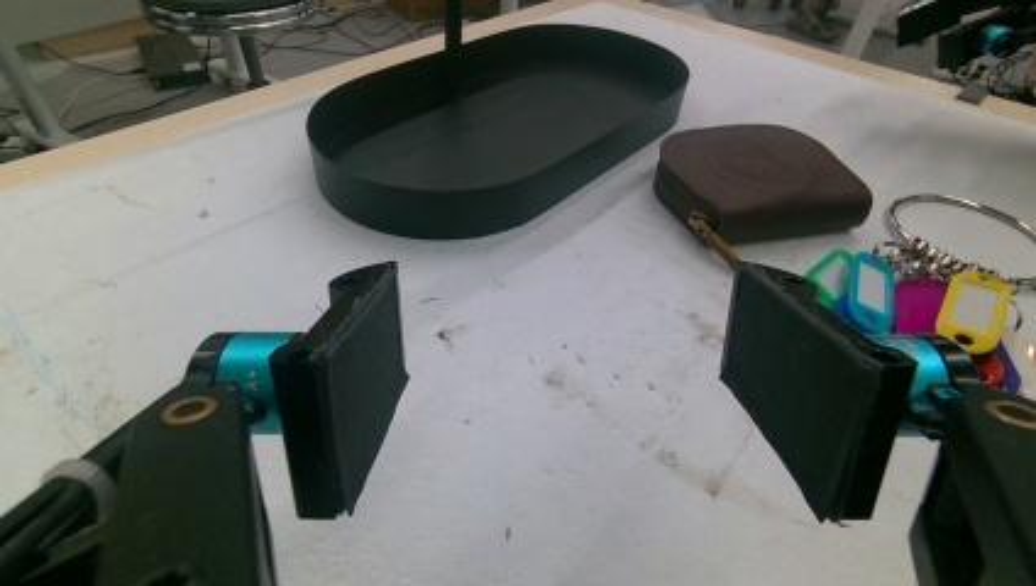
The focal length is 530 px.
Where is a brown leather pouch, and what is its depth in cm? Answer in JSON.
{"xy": [753, 177], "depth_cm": 28.8}
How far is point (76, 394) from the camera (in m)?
0.196
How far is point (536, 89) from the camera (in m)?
0.420
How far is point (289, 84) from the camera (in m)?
0.404
